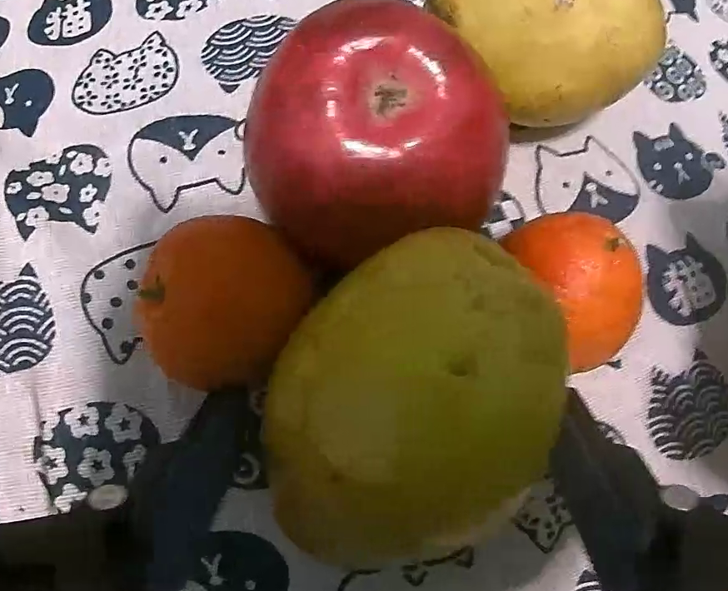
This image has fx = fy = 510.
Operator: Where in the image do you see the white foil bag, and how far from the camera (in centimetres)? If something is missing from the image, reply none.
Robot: none
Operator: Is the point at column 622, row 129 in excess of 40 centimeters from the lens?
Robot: No.
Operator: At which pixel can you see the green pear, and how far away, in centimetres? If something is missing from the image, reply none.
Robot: column 415, row 393, 8.3 centimeters
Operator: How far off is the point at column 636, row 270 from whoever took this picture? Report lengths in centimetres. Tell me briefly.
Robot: The camera sees the point at column 636, row 270 at a depth of 12.3 centimeters.
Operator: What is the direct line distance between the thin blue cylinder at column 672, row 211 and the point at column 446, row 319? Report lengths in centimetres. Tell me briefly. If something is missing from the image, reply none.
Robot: none
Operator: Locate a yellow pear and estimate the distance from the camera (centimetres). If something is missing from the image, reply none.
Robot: column 547, row 28, 12.2 centimeters
